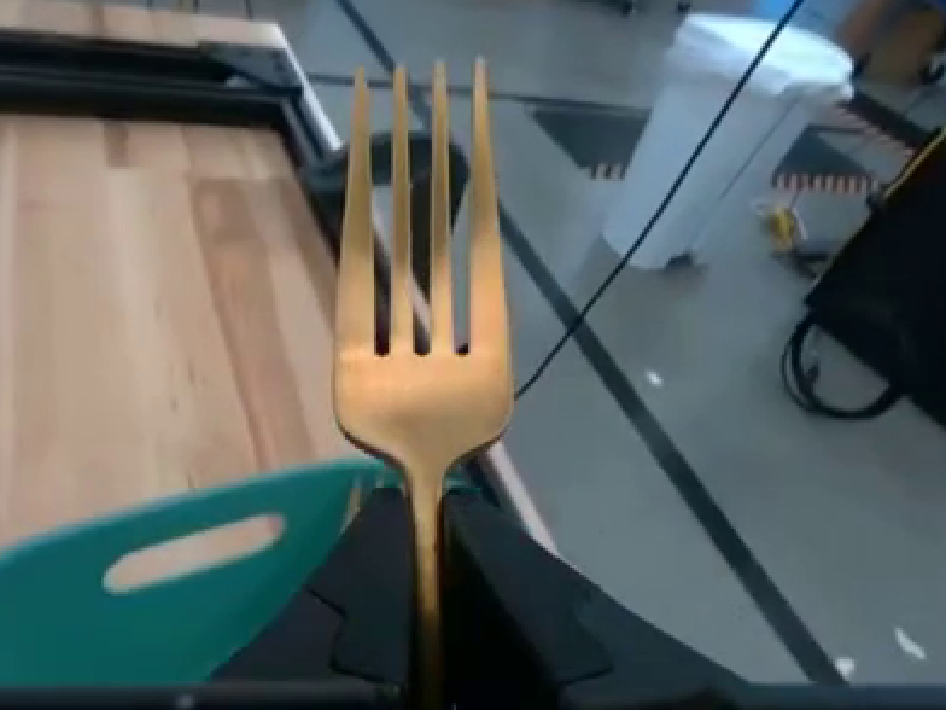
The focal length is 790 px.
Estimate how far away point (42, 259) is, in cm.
36.3
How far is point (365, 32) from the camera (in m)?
2.990
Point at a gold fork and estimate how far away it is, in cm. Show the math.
Location: (421, 404)
Opposite edges: (351, 438), (495, 438)
Size in pixels = 495 - 351 = 144 px
True size: about 2.3 cm
Distance = focal length * true size / size in pixels = 790 * 2.3 / 144 = 12.6 cm
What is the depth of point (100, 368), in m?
0.322
